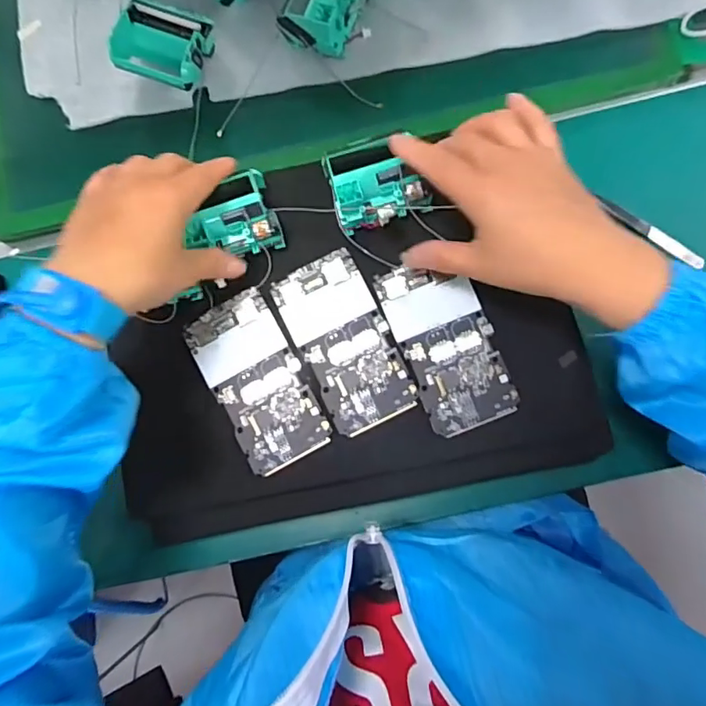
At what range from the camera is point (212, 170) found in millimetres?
349

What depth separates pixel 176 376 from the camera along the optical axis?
15.53 inches

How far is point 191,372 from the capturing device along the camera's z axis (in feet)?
1.28

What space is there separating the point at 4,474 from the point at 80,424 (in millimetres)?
40

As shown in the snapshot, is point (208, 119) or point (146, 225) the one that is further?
point (208, 119)

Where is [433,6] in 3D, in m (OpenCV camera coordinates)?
(0.069, -0.297, 0.444)

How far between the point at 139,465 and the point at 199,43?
34.4 centimetres

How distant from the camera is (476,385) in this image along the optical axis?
0.38 m

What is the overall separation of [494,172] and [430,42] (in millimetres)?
186

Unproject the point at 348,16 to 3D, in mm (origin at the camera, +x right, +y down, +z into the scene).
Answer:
(-4, -282, 432)

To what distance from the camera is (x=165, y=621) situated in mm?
1093

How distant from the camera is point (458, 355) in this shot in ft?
1.24

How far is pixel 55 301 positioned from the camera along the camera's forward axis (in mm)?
256

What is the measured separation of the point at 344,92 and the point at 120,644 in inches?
45.48

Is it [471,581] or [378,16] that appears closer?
[471,581]

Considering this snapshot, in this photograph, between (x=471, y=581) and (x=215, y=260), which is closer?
(x=471, y=581)

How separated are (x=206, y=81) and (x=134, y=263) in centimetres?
24.5

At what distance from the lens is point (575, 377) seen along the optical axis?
1.225ft

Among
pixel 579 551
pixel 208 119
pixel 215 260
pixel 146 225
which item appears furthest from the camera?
pixel 208 119

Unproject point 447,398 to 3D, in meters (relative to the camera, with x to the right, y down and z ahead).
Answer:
(0.068, 0.033, 0.376)

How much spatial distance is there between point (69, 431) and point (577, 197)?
1.023 ft

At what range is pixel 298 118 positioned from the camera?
447 mm

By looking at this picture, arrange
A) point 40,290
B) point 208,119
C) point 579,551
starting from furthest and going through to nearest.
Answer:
point 208,119 > point 579,551 > point 40,290
